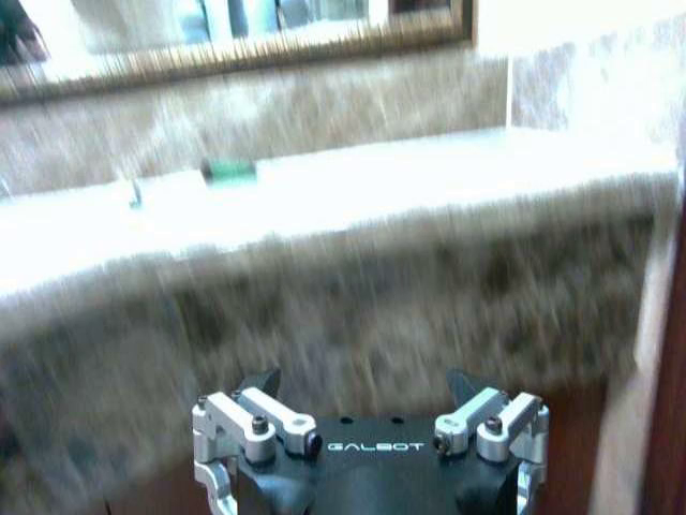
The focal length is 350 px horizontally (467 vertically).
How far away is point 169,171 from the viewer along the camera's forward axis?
62.8cm

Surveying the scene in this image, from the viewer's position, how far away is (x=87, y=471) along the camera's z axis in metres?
0.366

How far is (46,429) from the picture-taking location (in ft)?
1.105

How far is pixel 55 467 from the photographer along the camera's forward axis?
350 millimetres

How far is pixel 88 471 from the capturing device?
0.366 meters
